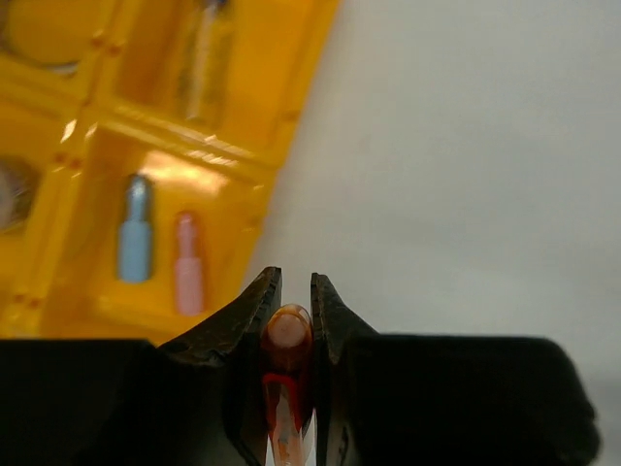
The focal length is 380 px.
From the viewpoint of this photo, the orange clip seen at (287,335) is 9.1 centimeters away.
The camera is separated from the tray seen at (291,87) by 24.8 centimeters.
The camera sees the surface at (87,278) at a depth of 29.0 centimeters.
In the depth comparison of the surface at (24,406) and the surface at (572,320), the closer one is the surface at (24,406).
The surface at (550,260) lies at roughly 38.4 centimeters from the camera.
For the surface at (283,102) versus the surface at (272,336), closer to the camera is the surface at (272,336).
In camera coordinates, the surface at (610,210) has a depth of 39.1 centimeters.
